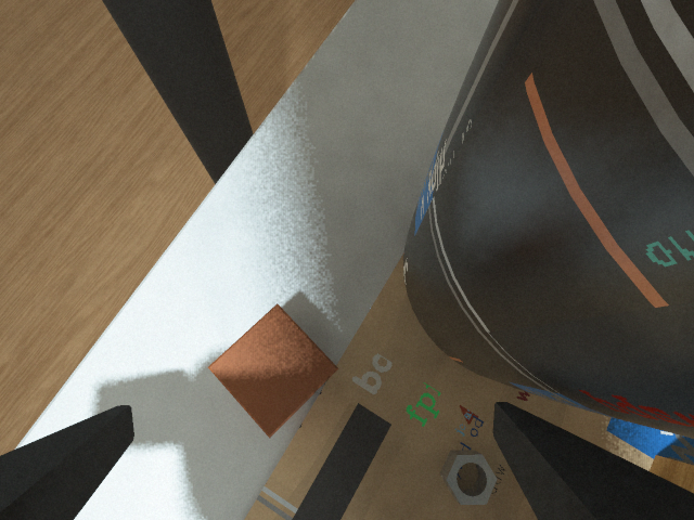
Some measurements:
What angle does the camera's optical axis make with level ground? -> ~75°
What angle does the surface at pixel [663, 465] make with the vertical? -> ~0°
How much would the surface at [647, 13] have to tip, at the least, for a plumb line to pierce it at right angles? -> ~90°
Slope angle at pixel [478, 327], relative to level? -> ~87°
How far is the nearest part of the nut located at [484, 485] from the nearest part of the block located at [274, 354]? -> ~5 centimetres
